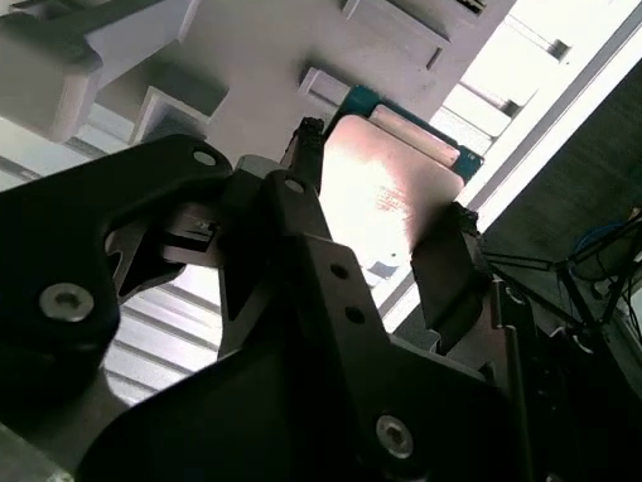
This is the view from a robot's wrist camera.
| the shiny plate at <385, 183> distance from pixel <513, 213> | 1232 mm |
| excess range of the shiny plate at <385, 183> relative to pixel <387, 351> | 68 mm |
| closest to lens, pixel <497, 370> or pixel <231, 393> | pixel <231, 393> |
| farther from viewpoint pixel <611, 33> vs pixel <513, 213> | pixel <513, 213> |
| depth of pixel <10, 269> | 66 mm |
| depth reading for pixel <609, 211> | 1246 mm |
